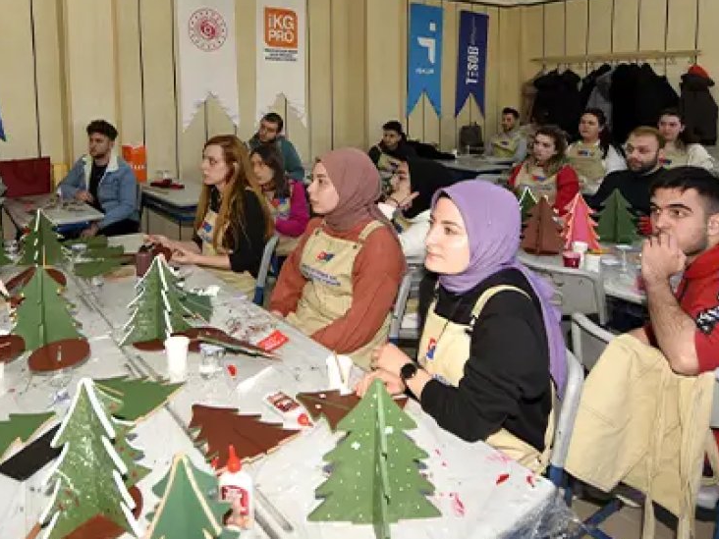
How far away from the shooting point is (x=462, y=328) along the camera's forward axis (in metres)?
1.99

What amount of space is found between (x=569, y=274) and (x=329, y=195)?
3.60ft

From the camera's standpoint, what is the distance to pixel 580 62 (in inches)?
379

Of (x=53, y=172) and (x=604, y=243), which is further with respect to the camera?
(x=53, y=172)

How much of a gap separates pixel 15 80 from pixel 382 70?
403 centimetres

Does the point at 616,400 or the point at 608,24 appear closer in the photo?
the point at 616,400

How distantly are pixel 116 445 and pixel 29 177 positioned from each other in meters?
5.24

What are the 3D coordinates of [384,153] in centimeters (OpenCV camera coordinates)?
(25, -124, 763)

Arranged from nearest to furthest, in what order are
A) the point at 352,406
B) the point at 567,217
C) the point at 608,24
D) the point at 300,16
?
the point at 352,406 → the point at 567,217 → the point at 300,16 → the point at 608,24

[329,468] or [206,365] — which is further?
[206,365]

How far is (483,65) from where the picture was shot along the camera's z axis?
9.97 meters

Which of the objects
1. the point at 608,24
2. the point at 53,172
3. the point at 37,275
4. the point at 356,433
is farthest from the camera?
the point at 608,24

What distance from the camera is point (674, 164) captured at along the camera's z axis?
668 cm

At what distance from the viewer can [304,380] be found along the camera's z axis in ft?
6.87

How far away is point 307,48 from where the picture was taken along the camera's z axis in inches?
314

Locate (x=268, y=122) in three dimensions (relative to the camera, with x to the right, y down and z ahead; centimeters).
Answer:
(-90, -145, 692)

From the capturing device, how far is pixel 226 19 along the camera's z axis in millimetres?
7217

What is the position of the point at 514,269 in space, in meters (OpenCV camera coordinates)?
(0.42, 0.00, 1.98)

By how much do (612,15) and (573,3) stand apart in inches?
24.7

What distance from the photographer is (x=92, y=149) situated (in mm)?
5668

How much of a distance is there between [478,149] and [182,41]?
165 inches

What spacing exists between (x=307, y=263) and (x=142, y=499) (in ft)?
5.33

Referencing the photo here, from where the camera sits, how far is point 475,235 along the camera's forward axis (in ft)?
6.31
